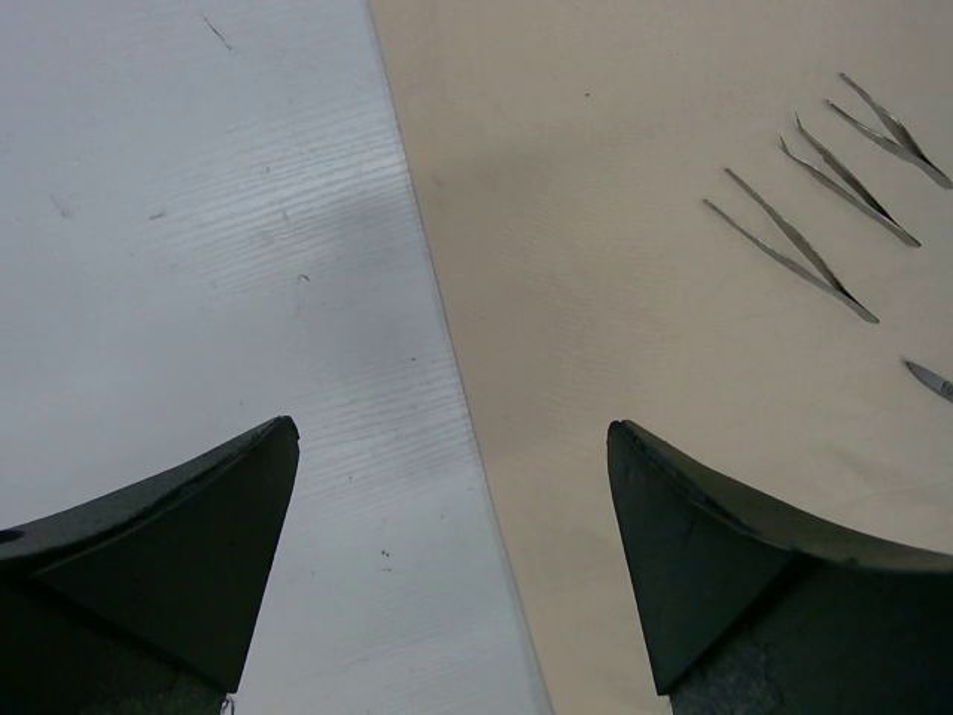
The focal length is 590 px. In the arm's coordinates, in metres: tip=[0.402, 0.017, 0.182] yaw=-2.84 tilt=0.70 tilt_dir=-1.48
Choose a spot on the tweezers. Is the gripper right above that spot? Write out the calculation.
Tweezers: pixel (831, 286)
Spot straight below the gripper: (413, 333)
Gap right in the image ≈ 0.247 m
Gap up in the image ≈ 0.024 m
Image right, in the arm's axes = (cos(yaw), sin(yaw)) = (cos(-2.84), sin(-2.84)) = (-0.955, -0.297)
Image up, in the arm's axes = (-sin(yaw), cos(yaw)) = (0.297, -0.955)
Move = gap right × image right + gap up × image up = 0.247 × (-0.955, -0.297) + 0.024 × (0.297, -0.955) = (-0.229, -0.096) m
Target = tip + move = (0.402, 0.017) + (-0.229, -0.096) = (0.173, -0.079) m
Distance to move = √((-0.229)² + (-0.096)²) = 0.248 m
Lined up (within 0.02 m)? 0.248 ≥ 0.02, so no
